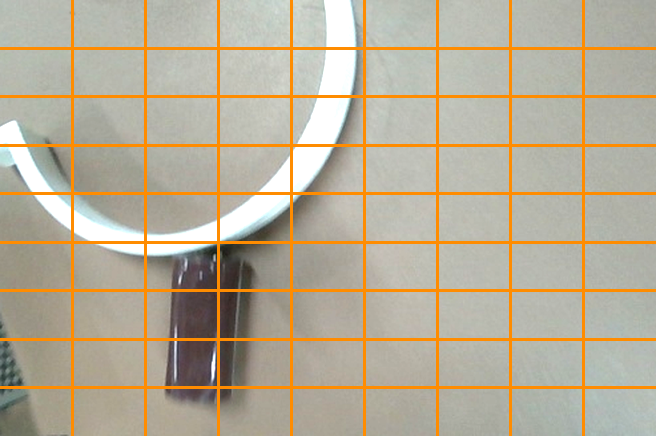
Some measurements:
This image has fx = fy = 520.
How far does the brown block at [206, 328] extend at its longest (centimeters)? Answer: 6.2cm
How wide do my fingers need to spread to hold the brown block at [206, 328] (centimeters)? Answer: 2.9cm
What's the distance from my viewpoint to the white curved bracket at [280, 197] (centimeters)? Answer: 20.4cm
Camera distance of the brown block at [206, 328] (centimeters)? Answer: 21.9cm
